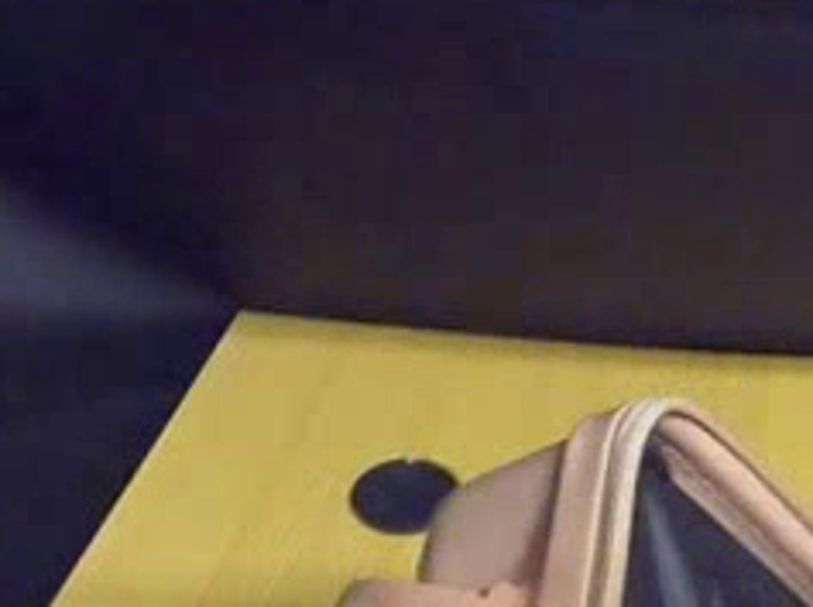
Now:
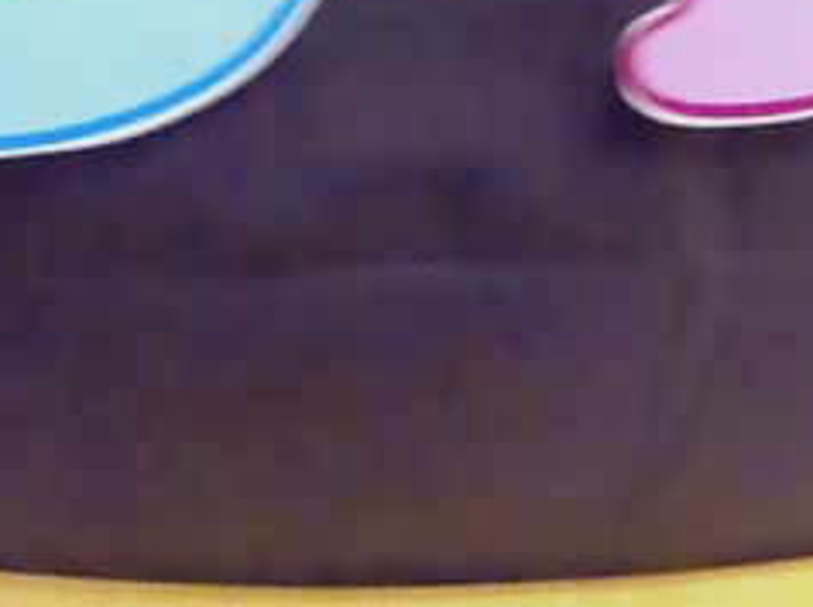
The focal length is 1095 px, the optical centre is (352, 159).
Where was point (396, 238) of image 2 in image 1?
out of view
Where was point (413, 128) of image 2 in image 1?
out of view
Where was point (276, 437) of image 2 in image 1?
[733, 204]
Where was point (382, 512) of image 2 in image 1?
out of view
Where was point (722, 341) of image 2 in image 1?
out of view
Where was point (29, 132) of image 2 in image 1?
out of view
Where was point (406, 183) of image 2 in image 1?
out of view
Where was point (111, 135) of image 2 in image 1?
out of view
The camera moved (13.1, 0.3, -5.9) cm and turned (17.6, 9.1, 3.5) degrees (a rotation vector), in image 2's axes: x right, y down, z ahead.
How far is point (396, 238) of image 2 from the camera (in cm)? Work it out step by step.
Match in image 1: out of view, so can't triangulate
Depth ~ 44.1 cm
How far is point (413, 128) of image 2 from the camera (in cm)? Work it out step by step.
Match in image 1: out of view, so can't triangulate
Depth ~ 42.0 cm
